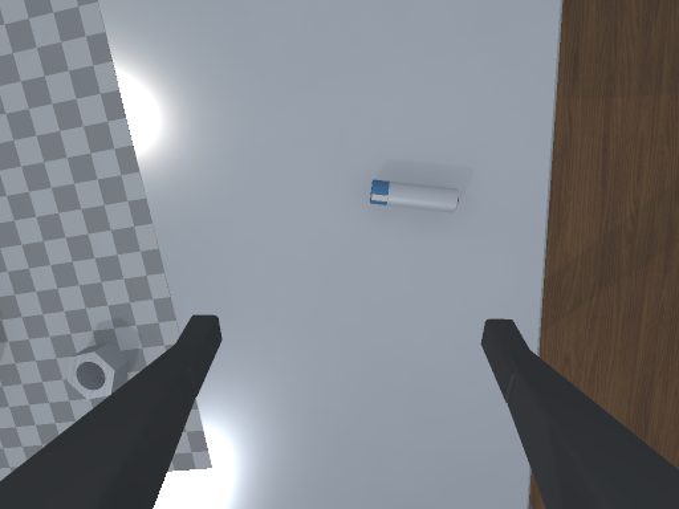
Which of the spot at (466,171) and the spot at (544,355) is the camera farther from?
the spot at (544,355)

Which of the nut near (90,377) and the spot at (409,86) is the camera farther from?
the nut near (90,377)

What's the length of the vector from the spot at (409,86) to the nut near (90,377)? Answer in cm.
28.9 centimetres

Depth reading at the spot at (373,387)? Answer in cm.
27.6 centimetres

